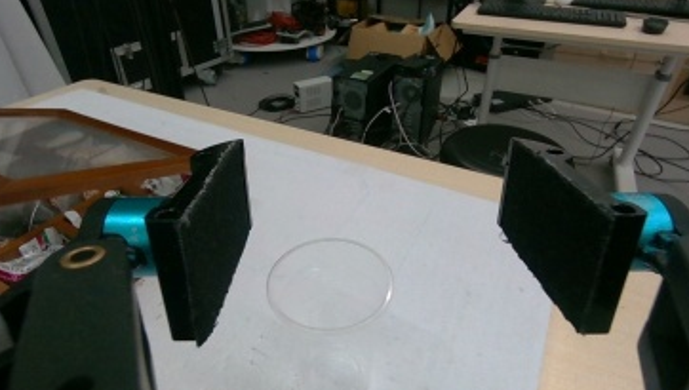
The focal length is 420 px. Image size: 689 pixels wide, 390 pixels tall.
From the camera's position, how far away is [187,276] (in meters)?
0.07

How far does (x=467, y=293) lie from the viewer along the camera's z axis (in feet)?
1.13

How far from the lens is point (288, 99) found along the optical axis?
241.0cm

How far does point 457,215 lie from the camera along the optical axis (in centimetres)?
42.8

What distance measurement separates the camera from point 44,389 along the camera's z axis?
47 millimetres

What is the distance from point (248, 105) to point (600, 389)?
2.30 metres

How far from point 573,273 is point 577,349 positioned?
0.895 ft

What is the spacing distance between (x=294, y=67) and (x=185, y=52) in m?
0.77

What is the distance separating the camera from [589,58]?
7.269 feet

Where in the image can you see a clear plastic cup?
[330,292]

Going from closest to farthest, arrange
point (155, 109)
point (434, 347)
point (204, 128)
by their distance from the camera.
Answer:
point (434, 347) < point (204, 128) < point (155, 109)

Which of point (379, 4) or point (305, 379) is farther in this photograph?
point (379, 4)

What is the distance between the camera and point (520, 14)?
1328 millimetres

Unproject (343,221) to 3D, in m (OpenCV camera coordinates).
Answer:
(-0.001, 0.027, 0.420)

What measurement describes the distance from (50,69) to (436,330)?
7.226ft

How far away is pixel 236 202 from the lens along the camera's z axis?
0.334 feet

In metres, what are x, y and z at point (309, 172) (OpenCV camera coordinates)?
(-0.042, -0.027, 0.496)

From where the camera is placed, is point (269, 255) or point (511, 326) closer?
point (511, 326)
